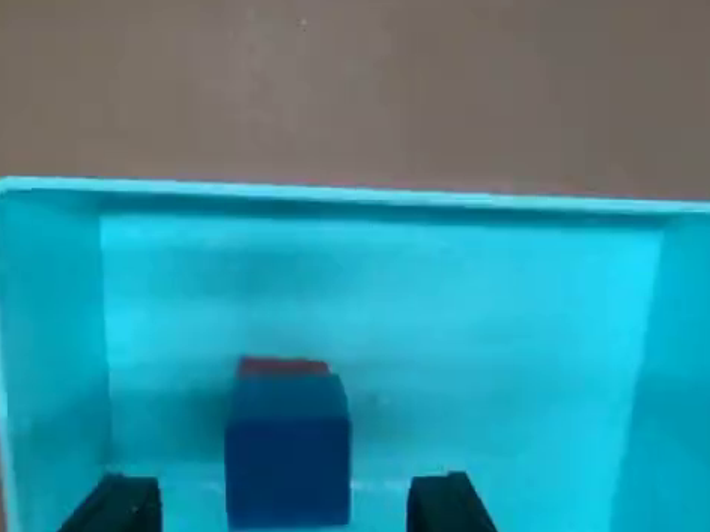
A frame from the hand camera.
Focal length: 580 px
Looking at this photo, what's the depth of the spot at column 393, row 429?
About 32.9 cm.

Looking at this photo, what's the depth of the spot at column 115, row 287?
About 29.8 cm.

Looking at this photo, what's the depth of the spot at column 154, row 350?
About 30.6 cm.

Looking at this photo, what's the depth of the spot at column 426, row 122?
About 30.1 cm.

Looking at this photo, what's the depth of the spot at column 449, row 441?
About 33.4 cm.

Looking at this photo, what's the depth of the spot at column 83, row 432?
About 27.7 cm.

